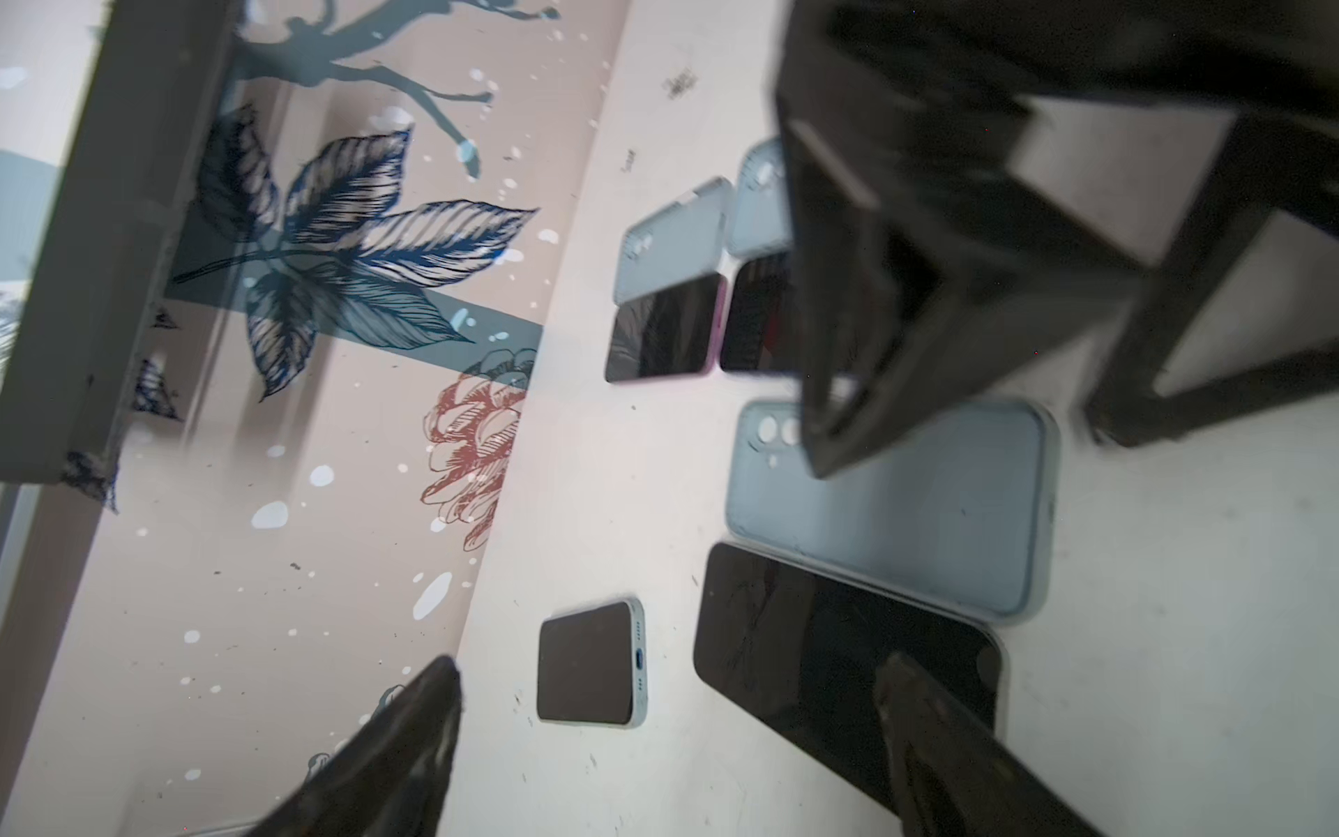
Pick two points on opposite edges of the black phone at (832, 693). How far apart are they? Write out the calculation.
Physical size ≈ 7.1 cm
Edge pixels: (811, 757), (868, 591)
Size in pixels = √((868 - 811)² + (757 - 591)²) = 176 px
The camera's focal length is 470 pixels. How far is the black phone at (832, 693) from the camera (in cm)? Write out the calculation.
Depth = focal length · physical size / size in pixels = 470 · 7.1 / 176 = 19.0 cm
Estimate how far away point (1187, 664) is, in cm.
12.9
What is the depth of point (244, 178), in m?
0.488
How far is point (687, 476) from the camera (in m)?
0.322
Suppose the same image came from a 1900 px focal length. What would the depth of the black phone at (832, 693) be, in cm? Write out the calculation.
Depth = focal length · physical size / size in pixels = 1900 · 7.1 / 176 = 76.6 cm
